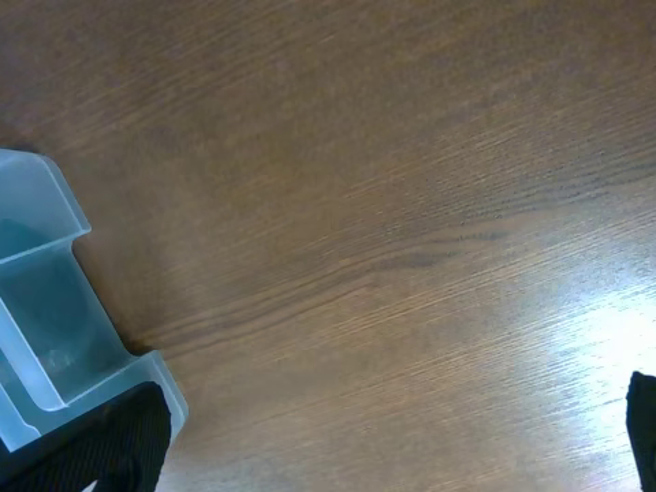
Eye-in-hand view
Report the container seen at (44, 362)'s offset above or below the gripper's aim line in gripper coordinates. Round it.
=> Move 10 cm down.
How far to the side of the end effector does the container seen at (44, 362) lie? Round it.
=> About 20 cm left.
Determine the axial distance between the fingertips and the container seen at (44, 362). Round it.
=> 13 cm in the pointing direction.
